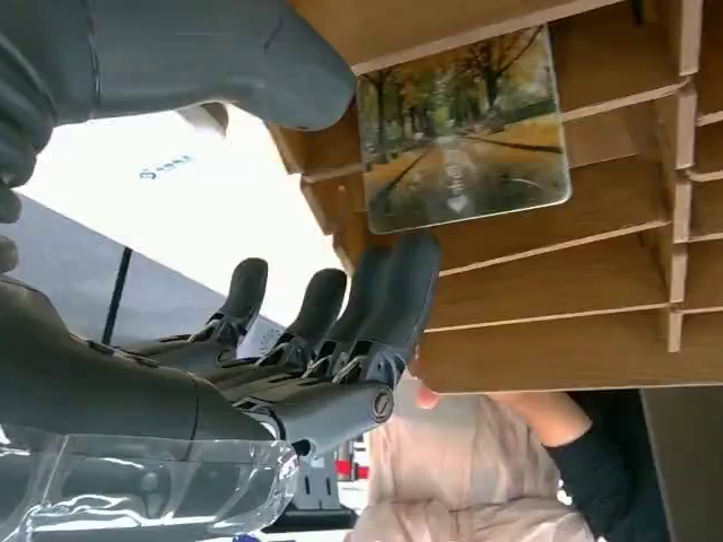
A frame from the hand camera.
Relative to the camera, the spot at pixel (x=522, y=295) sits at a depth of 178 mm.
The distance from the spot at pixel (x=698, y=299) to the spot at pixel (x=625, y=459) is 606 mm.
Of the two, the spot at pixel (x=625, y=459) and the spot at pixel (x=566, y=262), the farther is the spot at pixel (x=625, y=459).
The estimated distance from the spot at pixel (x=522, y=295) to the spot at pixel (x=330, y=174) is 84 mm.
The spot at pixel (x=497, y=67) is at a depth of 123 mm.
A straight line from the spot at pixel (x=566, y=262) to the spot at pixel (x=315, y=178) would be 95 mm long.
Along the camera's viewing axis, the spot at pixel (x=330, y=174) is 145 mm out.
